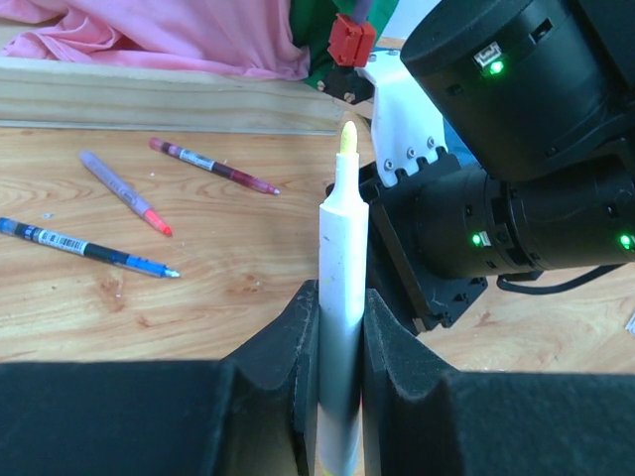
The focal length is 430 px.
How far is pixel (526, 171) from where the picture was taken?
14.2 centimeters
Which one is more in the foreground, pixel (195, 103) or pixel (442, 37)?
Pixel (442, 37)
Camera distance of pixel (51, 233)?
29.4 centimeters
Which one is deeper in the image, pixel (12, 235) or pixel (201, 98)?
Pixel (201, 98)
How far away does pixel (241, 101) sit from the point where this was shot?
40.3 centimeters
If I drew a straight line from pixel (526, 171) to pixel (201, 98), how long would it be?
31.8 centimeters
